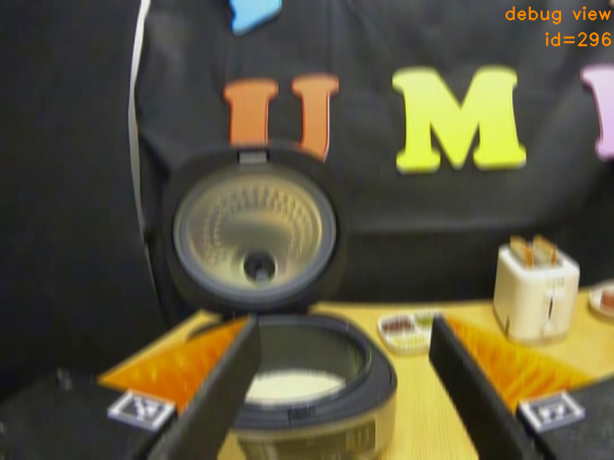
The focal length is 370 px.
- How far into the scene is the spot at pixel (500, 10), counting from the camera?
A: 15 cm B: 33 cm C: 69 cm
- C
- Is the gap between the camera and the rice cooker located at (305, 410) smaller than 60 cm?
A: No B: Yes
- B
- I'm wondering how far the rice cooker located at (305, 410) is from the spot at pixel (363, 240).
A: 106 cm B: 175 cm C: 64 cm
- C
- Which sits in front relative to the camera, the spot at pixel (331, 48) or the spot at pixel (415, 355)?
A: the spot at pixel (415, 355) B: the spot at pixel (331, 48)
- A
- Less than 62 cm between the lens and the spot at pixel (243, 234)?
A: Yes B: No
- A
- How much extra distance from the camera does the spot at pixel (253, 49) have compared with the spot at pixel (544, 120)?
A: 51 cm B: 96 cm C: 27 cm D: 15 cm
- D
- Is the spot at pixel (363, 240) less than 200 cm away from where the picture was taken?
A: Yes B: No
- A
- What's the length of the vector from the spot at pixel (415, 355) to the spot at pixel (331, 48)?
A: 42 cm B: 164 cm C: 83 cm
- C
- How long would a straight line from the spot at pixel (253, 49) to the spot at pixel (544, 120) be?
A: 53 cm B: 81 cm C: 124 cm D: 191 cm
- B
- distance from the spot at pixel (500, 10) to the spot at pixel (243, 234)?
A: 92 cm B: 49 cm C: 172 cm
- A
